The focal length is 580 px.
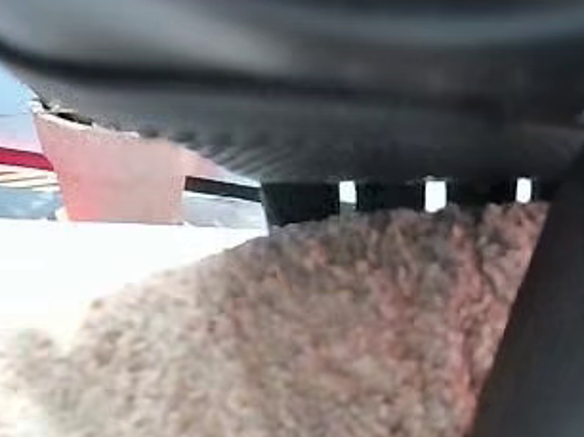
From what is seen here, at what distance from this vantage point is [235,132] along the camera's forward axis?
0.250 ft

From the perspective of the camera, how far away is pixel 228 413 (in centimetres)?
9.4

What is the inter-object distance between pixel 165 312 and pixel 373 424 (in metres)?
0.040

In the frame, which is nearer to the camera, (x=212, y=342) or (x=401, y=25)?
(x=401, y=25)

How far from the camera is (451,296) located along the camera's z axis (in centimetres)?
8.5

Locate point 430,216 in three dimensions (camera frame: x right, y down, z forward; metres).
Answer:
(0.021, -0.001, 0.090)

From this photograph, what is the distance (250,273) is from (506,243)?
0.138ft

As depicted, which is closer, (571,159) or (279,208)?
(571,159)

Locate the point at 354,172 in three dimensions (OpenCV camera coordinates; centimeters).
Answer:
(0.9, -0.7, 8.8)

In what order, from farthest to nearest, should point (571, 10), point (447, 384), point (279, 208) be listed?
point (279, 208) > point (447, 384) > point (571, 10)

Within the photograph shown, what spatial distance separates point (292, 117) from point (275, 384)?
0.144 feet

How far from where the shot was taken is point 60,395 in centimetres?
10.1

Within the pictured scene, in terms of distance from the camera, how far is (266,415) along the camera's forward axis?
0.091 m

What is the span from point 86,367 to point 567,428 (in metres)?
0.077

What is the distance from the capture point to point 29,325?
10.8cm

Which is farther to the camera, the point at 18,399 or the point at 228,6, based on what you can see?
the point at 18,399

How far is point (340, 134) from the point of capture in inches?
2.86

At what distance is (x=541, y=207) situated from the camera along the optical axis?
3.38 inches

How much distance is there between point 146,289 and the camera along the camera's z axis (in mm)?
106

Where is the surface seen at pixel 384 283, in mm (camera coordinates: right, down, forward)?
(14, 10, 90)

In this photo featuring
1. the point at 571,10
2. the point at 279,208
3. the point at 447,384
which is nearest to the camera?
the point at 571,10

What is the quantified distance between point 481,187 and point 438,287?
1.8 cm

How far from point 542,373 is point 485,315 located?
22 millimetres
